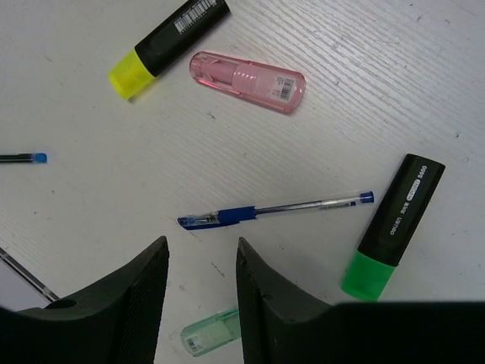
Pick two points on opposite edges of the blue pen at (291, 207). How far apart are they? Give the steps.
Real size ≈ 14.8 cm
Edge pixels: (180, 224), (374, 196)
Size in the image = √((374 - 180)² + (224 - 196)²) = 196 px
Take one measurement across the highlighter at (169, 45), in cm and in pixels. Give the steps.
Real size ≈ 2.6 cm
Edge pixels: (155, 28), (179, 56)
Size in the image = √((179 - 155)² + (56 - 28)²) = 37 px
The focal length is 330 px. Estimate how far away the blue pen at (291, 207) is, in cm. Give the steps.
Depth = focal length × real size / size in the image = 330 × 14.8 / 196 = 24.9 cm
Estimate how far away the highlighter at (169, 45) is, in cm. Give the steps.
Depth = focal length × real size / size in the image = 330 × 2.6 / 37 = 23.2 cm
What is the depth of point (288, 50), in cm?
22.6
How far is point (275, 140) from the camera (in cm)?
24.2
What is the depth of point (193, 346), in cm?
28.9
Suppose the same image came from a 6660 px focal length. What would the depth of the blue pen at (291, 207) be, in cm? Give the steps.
Depth = focal length × real size / size in the image = 6660 × 14.8 / 196 = 502.9 cm
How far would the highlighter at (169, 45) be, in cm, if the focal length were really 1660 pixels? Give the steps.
Depth = focal length × real size / size in the image = 1660 × 2.6 / 37 = 116.6 cm
